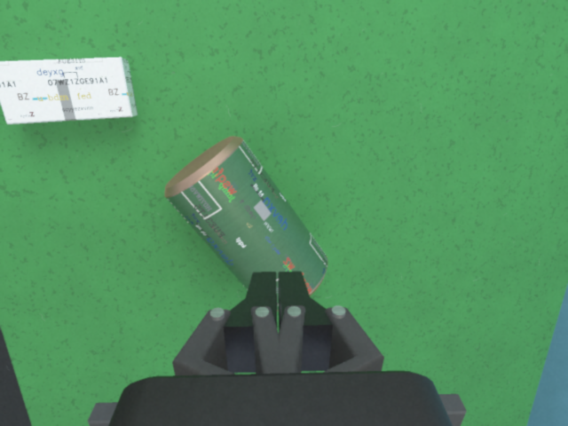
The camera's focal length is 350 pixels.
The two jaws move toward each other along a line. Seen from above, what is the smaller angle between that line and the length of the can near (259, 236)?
56°.
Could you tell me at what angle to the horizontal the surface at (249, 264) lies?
24°.
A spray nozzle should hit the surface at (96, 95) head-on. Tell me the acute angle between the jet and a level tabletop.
90°.
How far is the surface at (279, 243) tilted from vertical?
69°.
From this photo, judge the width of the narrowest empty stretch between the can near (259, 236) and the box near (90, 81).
0.05 m.
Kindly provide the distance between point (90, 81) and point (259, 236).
0.15 m.
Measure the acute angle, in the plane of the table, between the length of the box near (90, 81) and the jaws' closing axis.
3°.
